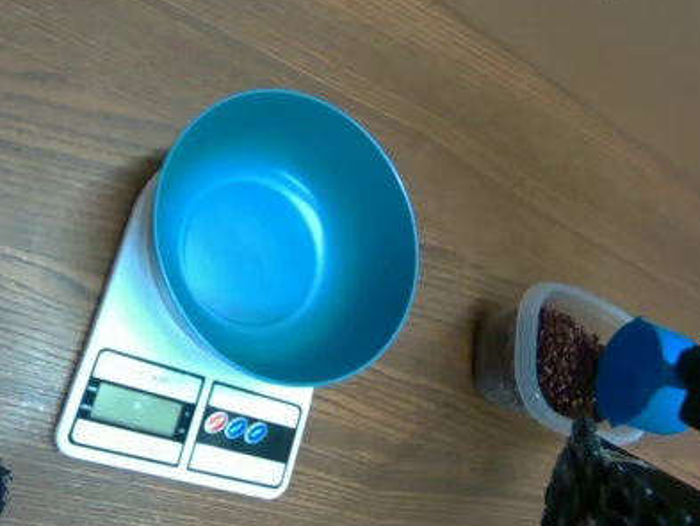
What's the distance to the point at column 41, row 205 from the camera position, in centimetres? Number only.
33.3
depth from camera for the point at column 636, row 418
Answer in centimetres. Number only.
45.9
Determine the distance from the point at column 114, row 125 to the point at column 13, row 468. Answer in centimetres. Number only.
21.7
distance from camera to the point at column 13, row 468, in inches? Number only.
11.8
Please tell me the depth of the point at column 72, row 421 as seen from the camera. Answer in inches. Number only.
12.1
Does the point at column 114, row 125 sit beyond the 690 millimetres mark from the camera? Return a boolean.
false
